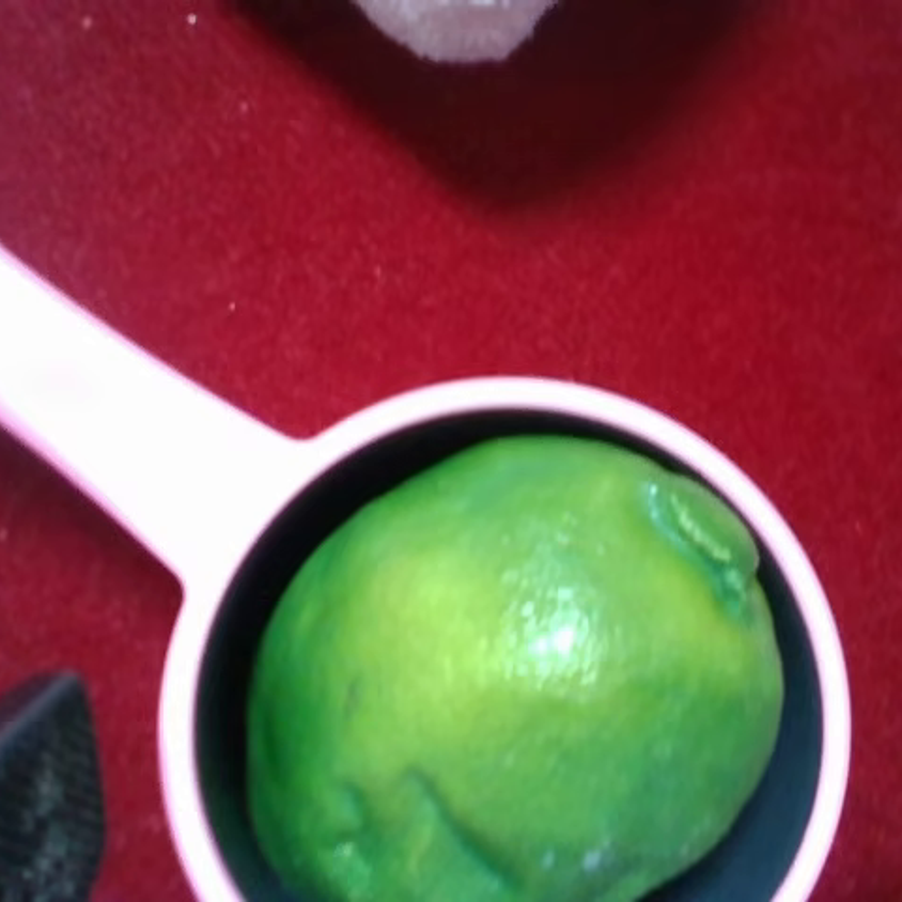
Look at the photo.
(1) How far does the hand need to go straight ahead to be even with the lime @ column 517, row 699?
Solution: Approx. 0.5 inches.
